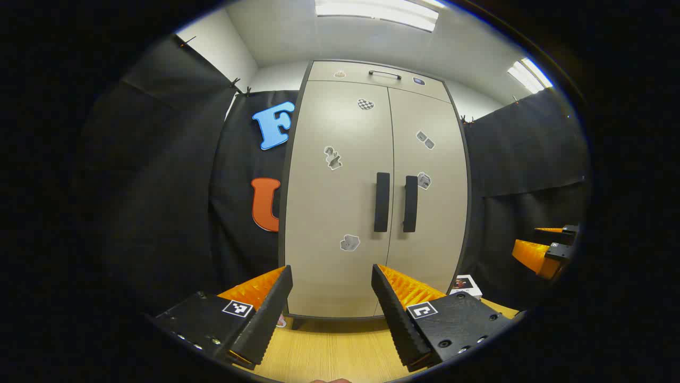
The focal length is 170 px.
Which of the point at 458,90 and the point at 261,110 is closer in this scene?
the point at 261,110

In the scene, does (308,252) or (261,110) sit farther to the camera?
(261,110)

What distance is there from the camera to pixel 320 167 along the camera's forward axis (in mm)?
366

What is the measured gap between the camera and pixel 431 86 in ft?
1.33

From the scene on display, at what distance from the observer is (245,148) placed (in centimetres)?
75.5

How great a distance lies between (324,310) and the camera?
350 millimetres

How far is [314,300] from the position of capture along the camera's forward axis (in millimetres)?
350

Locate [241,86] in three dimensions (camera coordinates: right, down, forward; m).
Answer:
(-0.642, -0.797, 0.761)

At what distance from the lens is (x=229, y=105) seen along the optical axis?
695 millimetres

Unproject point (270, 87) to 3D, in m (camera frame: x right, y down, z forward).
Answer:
(-0.511, -0.894, 0.946)

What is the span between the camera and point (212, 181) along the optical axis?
2.242 ft

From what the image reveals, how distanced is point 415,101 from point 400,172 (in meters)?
0.26

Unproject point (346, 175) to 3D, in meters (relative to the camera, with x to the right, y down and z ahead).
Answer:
(0.015, -0.047, 0.369)

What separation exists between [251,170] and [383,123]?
0.67 m

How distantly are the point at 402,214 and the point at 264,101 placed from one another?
3.291 feet

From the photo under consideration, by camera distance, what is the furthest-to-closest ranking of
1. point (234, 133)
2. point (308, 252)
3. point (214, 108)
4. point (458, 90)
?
point (458, 90)
point (234, 133)
point (214, 108)
point (308, 252)

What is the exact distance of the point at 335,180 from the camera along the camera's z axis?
0.37 meters

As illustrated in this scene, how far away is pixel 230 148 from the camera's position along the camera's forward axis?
0.73m

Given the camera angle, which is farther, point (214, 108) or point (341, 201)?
point (214, 108)

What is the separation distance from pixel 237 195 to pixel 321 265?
1.999 ft

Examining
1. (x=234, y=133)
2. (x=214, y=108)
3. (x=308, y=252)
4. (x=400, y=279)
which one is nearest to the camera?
(x=400, y=279)

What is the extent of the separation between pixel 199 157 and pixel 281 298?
31.21 inches

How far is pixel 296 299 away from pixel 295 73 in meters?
1.60
